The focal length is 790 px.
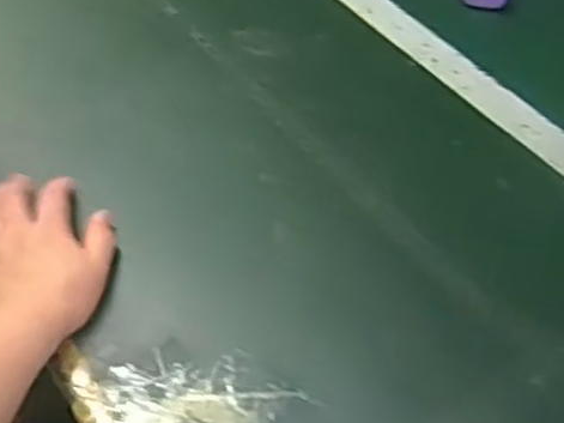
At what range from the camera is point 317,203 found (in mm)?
624

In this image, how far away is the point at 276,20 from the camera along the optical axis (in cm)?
76.8

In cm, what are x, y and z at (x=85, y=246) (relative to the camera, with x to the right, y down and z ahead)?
(-13.7, 2.3, 57.0)

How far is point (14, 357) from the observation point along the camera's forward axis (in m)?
0.48

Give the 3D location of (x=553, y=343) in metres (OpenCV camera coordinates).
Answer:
(0.187, 0.089, 0.538)

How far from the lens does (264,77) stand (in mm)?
720

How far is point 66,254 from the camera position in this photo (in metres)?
0.56

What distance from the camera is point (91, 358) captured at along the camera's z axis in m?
0.54

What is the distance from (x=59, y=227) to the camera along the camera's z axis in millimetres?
572

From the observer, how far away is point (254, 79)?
71.4cm

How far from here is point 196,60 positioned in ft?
2.40
